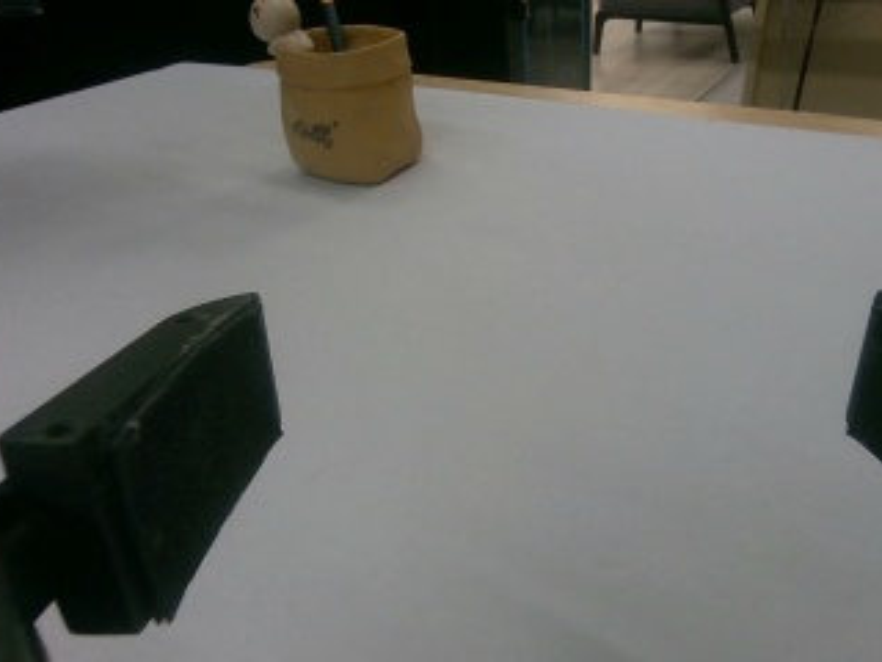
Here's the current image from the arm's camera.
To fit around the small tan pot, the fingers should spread 3.1 in.
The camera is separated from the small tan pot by 13.3 in.
